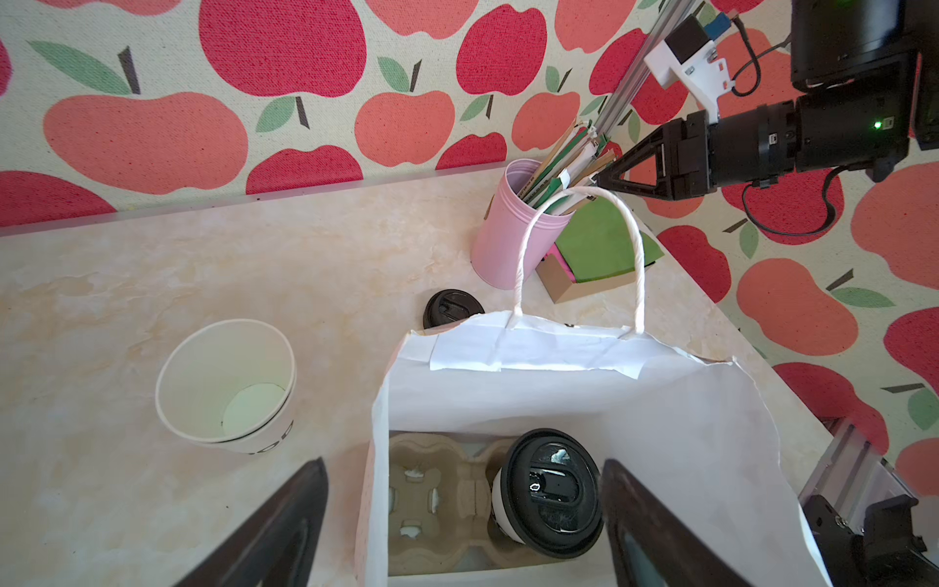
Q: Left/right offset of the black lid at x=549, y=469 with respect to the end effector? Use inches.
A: right: 2.8 in
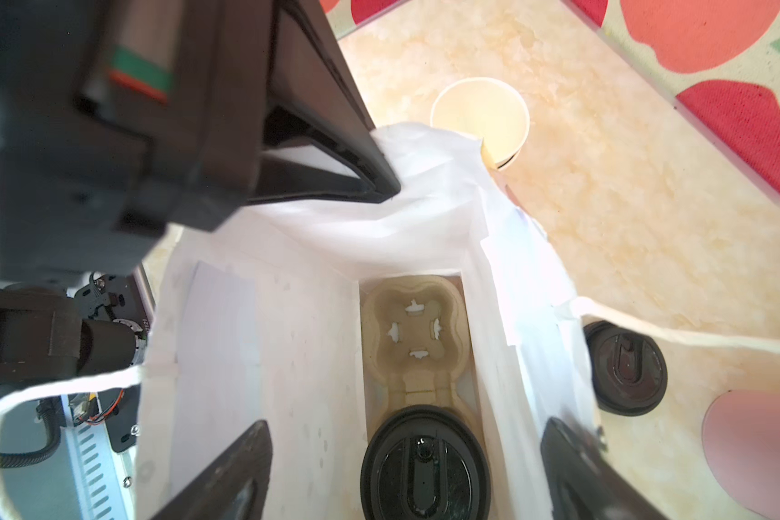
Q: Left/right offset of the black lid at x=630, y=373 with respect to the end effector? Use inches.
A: right: 8.9 in
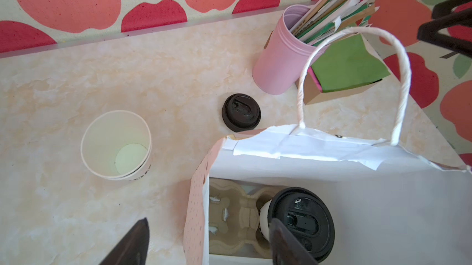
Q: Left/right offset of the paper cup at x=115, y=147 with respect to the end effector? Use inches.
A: left: 6.4 in
